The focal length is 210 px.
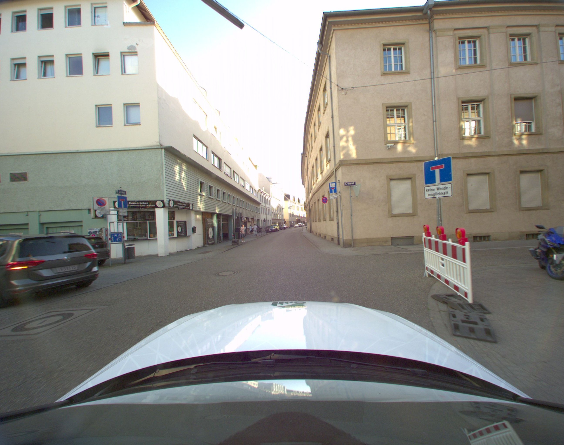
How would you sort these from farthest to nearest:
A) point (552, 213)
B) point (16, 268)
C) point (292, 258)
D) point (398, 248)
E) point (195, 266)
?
point (552, 213), point (398, 248), point (292, 258), point (195, 266), point (16, 268)

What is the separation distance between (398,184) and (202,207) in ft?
46.8

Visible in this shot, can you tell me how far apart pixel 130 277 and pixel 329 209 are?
1293cm

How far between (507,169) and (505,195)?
1422 millimetres

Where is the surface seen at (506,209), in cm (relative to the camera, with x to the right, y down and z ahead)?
(1237, -65, 1186)

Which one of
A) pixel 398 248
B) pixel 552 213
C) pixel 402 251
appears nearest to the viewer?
pixel 402 251

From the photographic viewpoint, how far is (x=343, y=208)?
483 inches

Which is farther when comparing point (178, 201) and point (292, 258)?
point (178, 201)

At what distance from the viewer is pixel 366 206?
483 inches

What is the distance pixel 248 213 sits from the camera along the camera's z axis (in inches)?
1400

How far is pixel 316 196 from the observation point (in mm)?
23327

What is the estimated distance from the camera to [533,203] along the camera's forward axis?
12045 millimetres

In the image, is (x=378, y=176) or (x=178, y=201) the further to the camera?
(x=178, y=201)

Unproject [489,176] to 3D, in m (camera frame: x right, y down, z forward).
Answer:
(11.55, -2.51, 11.95)

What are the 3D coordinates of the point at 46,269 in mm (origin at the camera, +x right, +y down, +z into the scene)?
(-5459, 1084, 4813)

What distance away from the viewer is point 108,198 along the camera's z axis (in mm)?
9929

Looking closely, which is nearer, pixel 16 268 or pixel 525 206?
pixel 16 268

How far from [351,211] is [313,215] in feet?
51.8

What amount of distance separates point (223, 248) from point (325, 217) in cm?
861

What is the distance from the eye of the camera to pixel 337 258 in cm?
863

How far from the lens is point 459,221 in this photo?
38.9 ft

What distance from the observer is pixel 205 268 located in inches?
299

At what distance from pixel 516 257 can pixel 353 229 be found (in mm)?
6419
